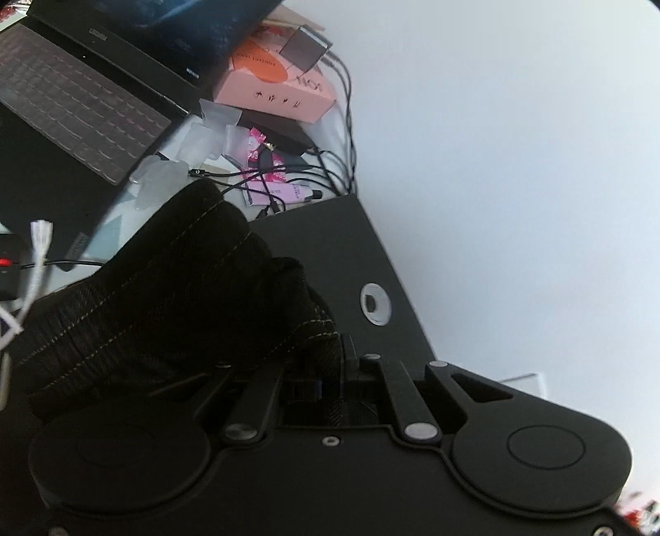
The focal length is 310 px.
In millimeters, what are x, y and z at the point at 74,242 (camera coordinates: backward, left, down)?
(-188, 216, -24)

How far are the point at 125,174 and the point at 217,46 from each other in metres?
0.172

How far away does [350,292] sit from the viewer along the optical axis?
38.5cm

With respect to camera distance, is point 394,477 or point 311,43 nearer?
point 394,477

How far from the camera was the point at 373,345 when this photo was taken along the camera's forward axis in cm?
37.5

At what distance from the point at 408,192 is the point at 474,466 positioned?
0.449 meters

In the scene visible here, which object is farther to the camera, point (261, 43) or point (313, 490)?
point (261, 43)

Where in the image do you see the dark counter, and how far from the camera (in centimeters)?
(330, 248), 39.1 centimeters

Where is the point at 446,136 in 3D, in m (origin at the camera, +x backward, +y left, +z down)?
(-0.397, -0.165, -0.197)

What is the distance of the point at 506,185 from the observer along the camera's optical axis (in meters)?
0.370

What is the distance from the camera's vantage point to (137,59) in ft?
0.784

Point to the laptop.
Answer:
(78, 95)

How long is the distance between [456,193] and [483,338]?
0.236 m

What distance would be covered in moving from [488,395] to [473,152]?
40.0 centimetres

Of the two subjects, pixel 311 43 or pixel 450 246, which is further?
pixel 450 246

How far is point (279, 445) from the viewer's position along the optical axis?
2.20 inches

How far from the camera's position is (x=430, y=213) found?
1.468 ft

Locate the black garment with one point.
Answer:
(173,297)

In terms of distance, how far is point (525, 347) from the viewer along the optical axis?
16.24 inches

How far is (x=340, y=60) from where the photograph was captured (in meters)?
0.439
